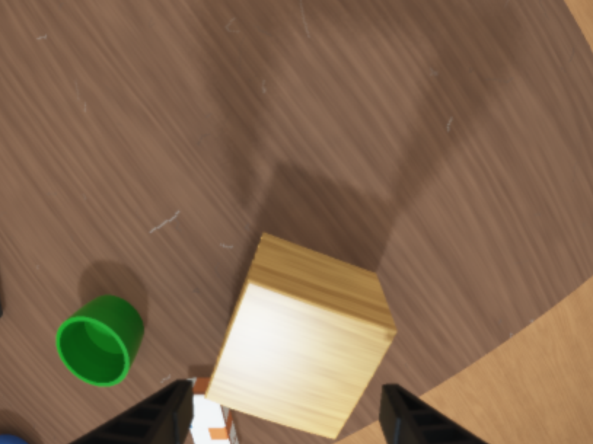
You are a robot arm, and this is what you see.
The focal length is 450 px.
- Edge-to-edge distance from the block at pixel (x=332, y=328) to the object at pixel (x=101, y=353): 1.6 inches
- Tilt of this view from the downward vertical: 16°
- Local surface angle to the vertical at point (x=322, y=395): 90°
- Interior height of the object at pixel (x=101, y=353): 1.0 inches
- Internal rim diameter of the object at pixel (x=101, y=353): 1.4 inches
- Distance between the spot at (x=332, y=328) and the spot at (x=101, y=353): 5.4 inches
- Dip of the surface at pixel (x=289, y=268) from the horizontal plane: 90°
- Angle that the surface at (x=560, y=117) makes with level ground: 0°
